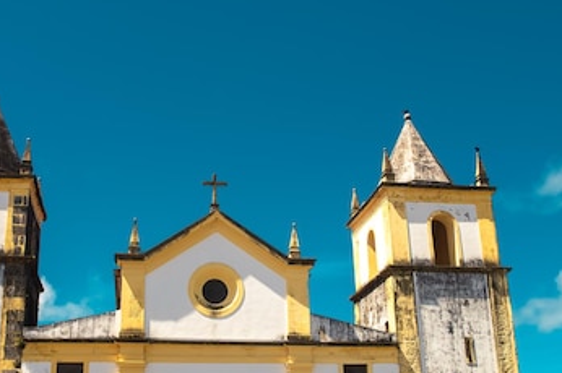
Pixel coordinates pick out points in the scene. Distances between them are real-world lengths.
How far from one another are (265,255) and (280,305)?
1672 mm

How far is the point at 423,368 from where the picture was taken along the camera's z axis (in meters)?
23.6

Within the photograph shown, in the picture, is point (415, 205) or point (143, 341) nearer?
point (143, 341)

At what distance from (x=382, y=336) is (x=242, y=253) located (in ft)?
16.7

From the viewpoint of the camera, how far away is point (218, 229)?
78.8ft

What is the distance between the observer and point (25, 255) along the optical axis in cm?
2260

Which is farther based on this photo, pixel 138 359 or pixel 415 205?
pixel 415 205

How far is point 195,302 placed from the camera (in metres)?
23.0

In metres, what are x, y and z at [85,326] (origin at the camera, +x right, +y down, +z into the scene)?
(-5.89, 4.23, 22.20)

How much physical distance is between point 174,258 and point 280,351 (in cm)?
435

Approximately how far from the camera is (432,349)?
2392cm

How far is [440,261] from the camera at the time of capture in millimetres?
26527

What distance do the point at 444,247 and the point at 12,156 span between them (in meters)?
15.2

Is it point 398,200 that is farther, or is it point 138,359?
point 398,200

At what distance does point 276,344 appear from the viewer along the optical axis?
22624 millimetres

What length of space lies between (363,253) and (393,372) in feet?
19.5

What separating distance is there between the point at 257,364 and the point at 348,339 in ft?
9.96

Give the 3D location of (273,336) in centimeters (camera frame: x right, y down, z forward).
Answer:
(-22, 461, 2301)

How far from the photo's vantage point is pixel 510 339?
24.5m

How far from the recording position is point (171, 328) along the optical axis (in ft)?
73.9

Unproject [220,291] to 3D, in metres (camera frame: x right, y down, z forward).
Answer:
(-1.90, 3.28, 23.46)
